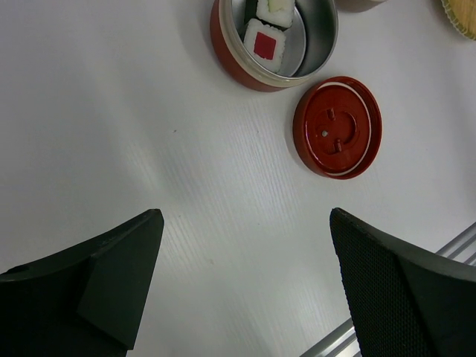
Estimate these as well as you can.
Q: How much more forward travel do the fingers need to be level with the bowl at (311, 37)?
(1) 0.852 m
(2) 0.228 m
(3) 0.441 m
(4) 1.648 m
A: 2
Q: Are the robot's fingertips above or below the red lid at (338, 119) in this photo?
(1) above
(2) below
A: 2
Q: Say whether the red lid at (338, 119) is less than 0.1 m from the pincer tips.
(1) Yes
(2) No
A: 2
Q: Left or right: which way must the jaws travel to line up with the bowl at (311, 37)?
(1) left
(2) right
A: 2
